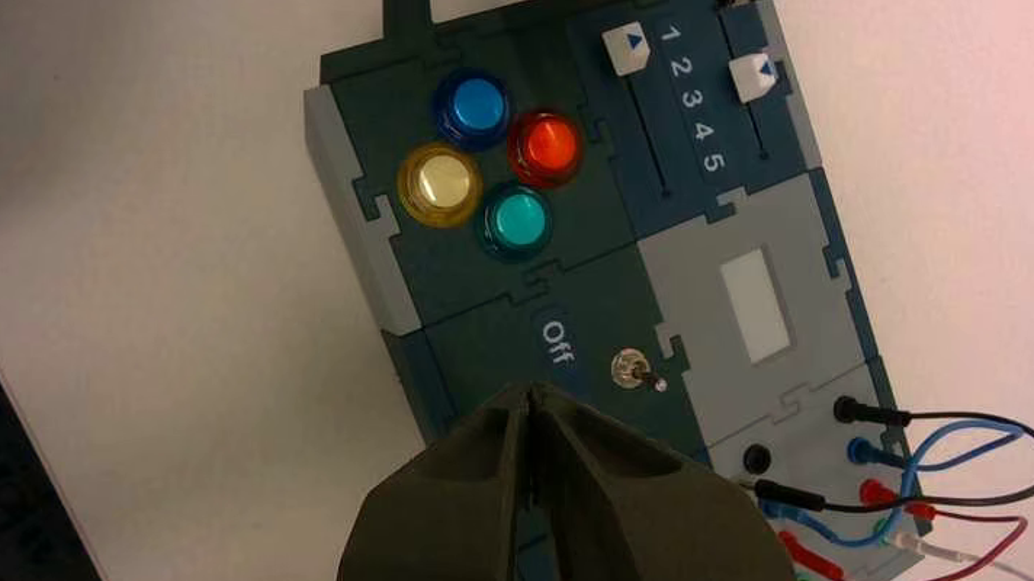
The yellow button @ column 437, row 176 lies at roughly 23 cm from the camera.
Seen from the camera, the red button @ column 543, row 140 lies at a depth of 25 cm.
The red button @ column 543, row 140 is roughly 3 cm across.
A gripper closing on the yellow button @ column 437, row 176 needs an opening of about 3 cm.
